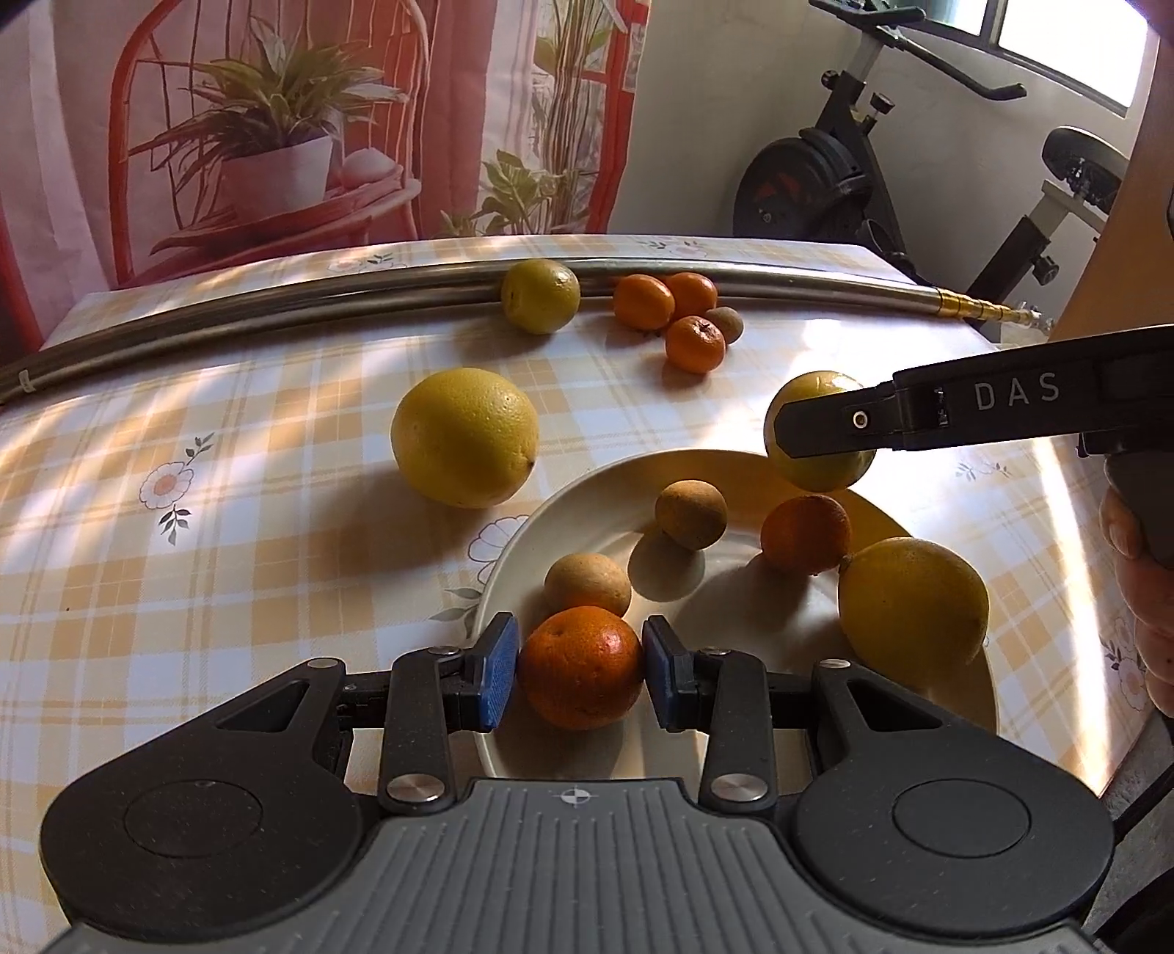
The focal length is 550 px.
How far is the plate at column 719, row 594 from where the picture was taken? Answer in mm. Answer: 209 millimetres
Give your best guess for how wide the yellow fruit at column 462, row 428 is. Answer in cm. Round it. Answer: 6 centimetres
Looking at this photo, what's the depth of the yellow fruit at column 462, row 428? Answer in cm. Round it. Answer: 19 centimetres
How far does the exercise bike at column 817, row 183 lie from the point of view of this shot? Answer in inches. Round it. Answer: 41 inches
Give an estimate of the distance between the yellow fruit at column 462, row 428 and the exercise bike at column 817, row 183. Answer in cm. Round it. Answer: 127 centimetres
